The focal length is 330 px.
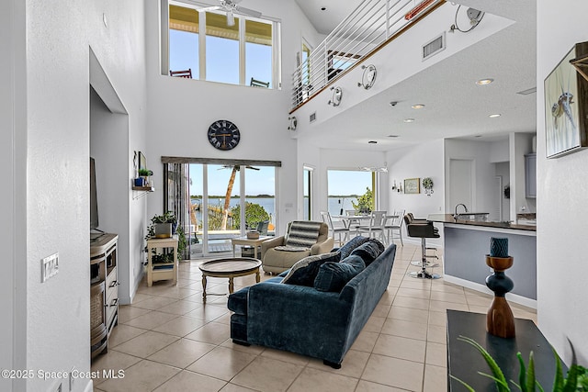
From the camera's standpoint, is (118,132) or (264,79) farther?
(264,79)

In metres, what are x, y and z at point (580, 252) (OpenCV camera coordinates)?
(0.99, 0.20, 1.15)

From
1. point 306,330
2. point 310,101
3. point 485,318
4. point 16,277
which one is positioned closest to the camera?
point 16,277

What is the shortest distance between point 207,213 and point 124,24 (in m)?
3.96

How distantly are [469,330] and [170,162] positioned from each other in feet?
20.4

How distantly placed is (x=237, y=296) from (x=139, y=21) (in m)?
4.80

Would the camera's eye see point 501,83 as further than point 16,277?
Yes

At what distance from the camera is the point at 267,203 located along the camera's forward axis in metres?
7.52

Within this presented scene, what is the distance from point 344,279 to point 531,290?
8.99 feet

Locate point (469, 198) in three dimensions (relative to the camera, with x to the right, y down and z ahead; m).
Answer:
(4.37, 0.07, 8.27)

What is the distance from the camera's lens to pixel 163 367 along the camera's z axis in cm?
256

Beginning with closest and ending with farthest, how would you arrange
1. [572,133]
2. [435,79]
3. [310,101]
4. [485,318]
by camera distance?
[572,133]
[485,318]
[435,79]
[310,101]

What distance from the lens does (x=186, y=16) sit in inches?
276

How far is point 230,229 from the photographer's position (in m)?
7.23

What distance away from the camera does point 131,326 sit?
11.1ft

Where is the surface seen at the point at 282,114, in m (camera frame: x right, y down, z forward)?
(-0.26, -1.85, 7.49)

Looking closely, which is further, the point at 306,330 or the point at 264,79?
the point at 264,79

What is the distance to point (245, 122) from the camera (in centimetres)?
720

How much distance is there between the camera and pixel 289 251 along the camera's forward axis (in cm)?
533

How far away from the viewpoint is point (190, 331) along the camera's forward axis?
3230 millimetres

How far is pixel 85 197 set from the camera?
2225 millimetres

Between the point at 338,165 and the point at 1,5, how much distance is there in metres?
8.51

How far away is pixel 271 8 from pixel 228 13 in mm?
2813
